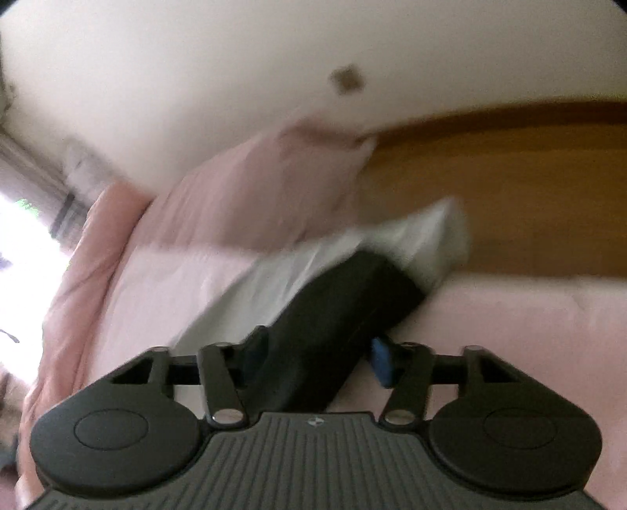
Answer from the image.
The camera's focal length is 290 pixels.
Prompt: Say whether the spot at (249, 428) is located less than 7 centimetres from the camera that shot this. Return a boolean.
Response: true

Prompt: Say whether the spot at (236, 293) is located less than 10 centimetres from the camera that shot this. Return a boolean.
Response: false

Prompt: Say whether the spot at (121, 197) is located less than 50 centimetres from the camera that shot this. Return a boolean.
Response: false

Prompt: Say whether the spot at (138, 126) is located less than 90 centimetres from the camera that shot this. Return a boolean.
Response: false

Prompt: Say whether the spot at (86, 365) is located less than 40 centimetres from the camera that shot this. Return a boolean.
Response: false

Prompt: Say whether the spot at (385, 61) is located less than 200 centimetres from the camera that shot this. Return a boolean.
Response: true

